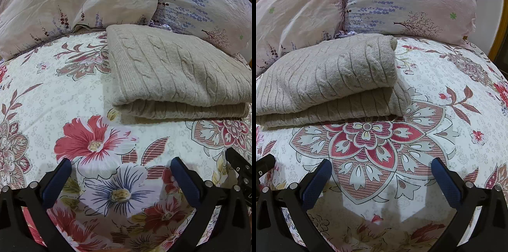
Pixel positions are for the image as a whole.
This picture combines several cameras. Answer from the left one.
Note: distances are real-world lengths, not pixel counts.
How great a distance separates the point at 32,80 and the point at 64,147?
170 mm

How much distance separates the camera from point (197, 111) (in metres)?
0.122

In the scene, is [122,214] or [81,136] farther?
[81,136]

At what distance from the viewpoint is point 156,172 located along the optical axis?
4.26 inches

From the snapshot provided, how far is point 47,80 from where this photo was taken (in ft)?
0.535

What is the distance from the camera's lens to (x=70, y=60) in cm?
18.3

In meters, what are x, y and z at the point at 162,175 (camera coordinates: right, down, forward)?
(0.036, 0.049, 0.107)

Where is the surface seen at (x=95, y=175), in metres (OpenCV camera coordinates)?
(-0.029, 0.048, 0.106)

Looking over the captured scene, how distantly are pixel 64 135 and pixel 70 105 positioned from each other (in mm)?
41

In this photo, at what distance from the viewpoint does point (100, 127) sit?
0.420 feet

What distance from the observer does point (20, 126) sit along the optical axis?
4.93 inches

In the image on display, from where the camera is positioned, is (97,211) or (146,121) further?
(146,121)

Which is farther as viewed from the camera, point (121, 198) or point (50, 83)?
point (50, 83)

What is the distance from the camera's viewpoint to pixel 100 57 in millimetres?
183

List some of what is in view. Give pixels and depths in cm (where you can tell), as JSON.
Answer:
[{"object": "beige cable-knit sweater", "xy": [178, 75]}, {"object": "floral bedspread", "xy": [48, 100], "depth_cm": 14.4}]

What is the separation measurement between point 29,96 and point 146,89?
18.9 cm

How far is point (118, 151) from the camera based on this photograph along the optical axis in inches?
4.62

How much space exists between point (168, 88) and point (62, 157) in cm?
12.6
